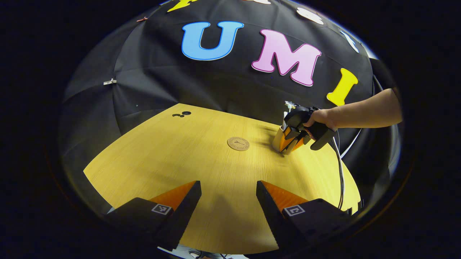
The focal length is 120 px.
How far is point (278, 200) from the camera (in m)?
0.096
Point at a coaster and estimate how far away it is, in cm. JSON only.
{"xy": [239, 144], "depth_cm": 44.6}
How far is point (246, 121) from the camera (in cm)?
66.0
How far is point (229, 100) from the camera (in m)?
0.651
